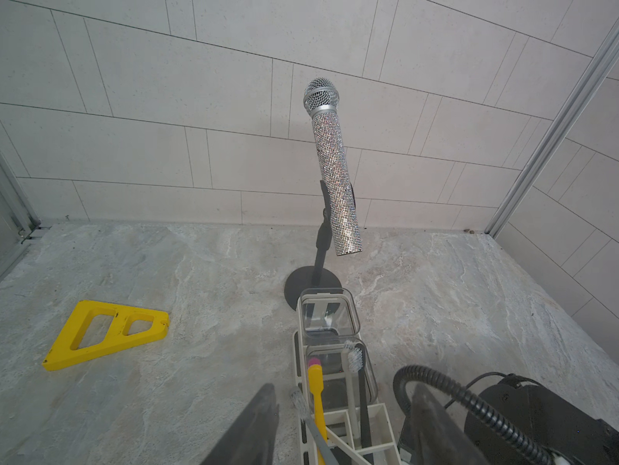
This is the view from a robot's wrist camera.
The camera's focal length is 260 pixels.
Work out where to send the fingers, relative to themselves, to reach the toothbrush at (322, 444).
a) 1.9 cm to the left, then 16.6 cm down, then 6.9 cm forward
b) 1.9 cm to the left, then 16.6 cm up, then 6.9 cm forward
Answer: a
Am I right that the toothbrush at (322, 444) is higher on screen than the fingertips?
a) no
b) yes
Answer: a
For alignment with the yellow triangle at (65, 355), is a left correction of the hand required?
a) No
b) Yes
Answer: b
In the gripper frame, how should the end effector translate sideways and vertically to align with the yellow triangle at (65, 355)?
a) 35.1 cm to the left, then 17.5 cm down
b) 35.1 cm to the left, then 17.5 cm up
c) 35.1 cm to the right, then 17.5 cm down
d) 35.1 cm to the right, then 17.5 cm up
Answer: a
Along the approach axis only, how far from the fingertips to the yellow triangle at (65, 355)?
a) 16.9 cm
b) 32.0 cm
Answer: a
